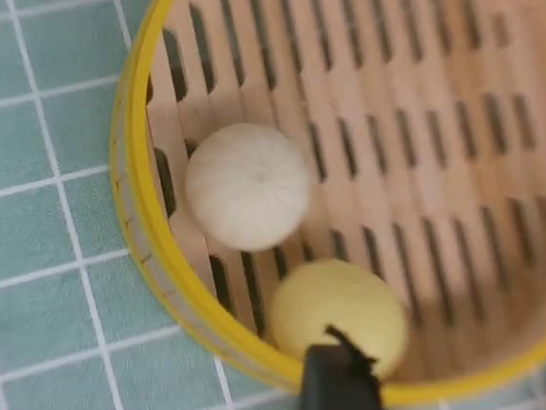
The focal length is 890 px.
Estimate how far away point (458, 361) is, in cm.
36.9
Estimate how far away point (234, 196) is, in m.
0.34
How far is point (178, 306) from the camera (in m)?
0.35
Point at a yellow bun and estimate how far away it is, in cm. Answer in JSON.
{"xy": [329, 295], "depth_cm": 32.4}
